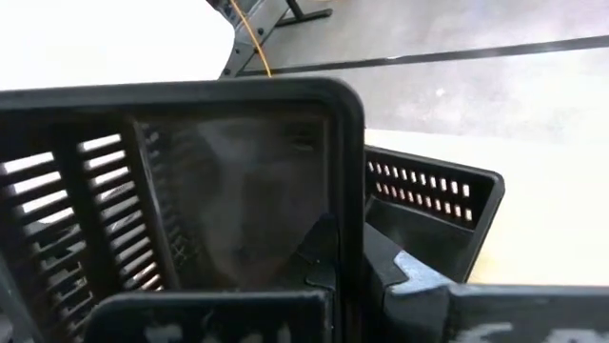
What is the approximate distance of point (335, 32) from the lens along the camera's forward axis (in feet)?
7.463

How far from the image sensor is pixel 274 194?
0.162 metres

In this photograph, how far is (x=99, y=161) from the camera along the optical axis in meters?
0.155

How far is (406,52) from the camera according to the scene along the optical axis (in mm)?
1760

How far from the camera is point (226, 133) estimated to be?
0.158 meters

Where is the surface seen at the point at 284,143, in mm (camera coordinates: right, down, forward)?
(-14, -15, 154)

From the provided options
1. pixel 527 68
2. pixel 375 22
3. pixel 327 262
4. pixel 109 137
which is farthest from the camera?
pixel 375 22

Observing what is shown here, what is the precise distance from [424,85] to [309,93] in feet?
5.399

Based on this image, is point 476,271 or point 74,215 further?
point 476,271

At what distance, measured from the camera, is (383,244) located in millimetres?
80

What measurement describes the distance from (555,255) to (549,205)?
0.108 feet

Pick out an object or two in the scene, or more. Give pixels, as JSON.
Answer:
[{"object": "black basket", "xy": [429, 210]}]

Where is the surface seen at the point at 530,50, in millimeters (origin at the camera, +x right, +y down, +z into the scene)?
(968, -543, 1362)

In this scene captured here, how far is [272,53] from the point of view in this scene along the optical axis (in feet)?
8.445

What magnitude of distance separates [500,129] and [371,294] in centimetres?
138.0

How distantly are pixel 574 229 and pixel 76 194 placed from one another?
10.48 inches

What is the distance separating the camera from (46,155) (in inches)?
5.31

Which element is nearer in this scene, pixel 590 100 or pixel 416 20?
pixel 590 100
